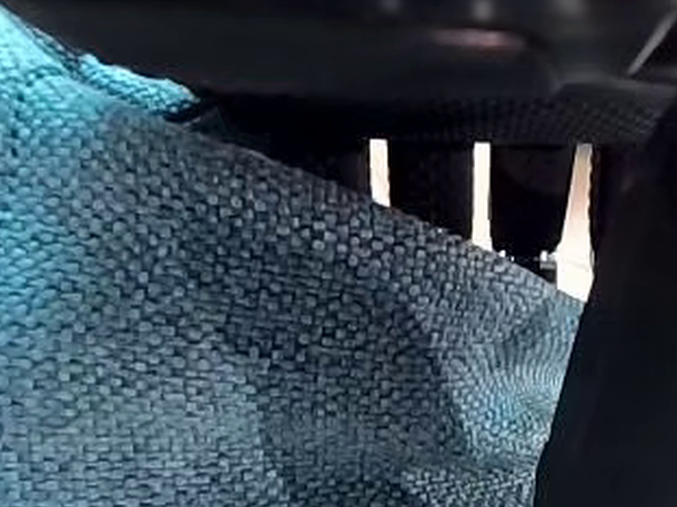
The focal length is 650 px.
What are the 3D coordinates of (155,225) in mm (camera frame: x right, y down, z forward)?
(-17, -2, 68)

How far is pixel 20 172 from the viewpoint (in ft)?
0.23

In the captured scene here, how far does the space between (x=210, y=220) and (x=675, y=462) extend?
4.9cm

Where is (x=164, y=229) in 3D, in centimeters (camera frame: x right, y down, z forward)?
(-1.6, -0.2, 6.7)

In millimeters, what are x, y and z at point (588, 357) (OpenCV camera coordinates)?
(23, 10, 57)

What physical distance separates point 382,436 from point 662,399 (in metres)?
0.03

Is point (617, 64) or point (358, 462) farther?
point (358, 462)

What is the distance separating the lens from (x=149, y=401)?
6.8 centimetres

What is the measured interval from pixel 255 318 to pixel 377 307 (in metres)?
0.01

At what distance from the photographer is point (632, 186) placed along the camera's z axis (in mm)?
52

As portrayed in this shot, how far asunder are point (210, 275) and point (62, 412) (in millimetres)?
19

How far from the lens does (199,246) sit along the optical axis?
0.221 feet

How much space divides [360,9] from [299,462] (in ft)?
0.15

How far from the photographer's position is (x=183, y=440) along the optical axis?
6.9 cm

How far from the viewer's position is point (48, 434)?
0.07 meters

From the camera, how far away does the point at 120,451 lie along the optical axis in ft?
0.23

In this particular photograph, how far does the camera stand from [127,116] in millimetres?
68

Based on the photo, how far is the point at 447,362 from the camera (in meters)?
0.07

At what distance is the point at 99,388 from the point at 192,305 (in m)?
0.01
